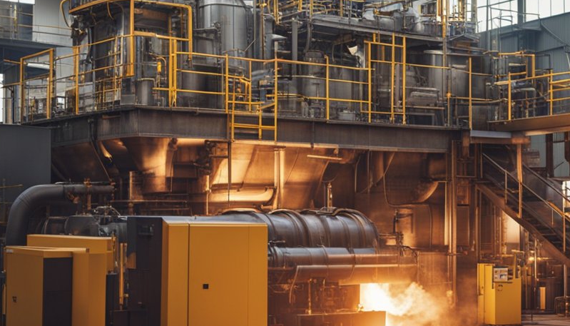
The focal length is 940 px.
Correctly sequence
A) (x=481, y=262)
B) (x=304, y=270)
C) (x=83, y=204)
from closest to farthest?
(x=304, y=270), (x=83, y=204), (x=481, y=262)

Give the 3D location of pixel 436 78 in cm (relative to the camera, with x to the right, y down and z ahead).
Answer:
(379, -213, 2349)

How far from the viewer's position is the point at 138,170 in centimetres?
1886

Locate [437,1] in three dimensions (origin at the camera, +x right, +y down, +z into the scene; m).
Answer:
(3.90, -4.12, 23.94)

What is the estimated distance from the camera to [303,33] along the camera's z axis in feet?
72.8

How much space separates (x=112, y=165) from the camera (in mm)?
19573

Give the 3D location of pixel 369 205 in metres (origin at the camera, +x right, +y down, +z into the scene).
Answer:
(2.00, 0.99, 22.12)

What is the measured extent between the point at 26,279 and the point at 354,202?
1142cm

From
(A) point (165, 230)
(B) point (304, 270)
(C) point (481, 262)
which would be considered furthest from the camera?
(C) point (481, 262)

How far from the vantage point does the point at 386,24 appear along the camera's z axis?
23114mm

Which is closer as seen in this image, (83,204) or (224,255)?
(224,255)

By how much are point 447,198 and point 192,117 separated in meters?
6.70

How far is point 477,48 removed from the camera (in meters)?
24.5

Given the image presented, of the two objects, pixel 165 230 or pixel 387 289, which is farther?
pixel 387 289

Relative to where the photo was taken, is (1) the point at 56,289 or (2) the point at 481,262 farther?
(2) the point at 481,262

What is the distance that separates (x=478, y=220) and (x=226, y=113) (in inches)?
278

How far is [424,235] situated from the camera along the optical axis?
2210 centimetres

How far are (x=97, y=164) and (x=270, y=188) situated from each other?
3711 millimetres

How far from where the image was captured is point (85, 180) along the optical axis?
18736mm

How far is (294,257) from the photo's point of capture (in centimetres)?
1406

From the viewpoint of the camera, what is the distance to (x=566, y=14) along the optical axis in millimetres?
33814

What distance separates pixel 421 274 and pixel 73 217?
9214 mm

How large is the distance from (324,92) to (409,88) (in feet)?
6.99
